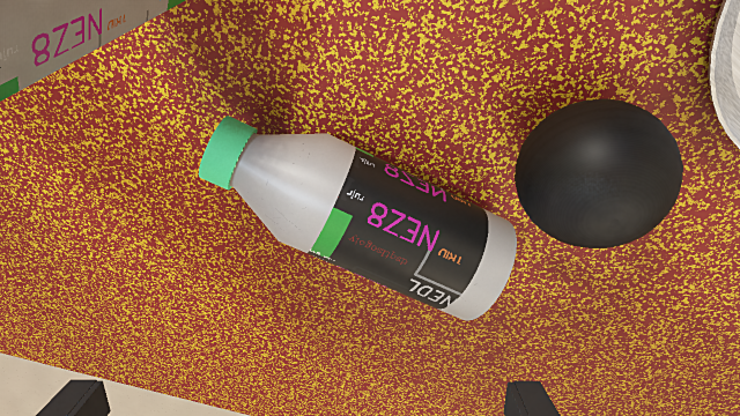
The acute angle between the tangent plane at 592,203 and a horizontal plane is 22 deg.
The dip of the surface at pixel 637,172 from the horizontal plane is 36 deg.
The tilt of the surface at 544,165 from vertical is 27 deg.
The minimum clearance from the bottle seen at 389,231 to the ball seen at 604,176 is 0.014 m.
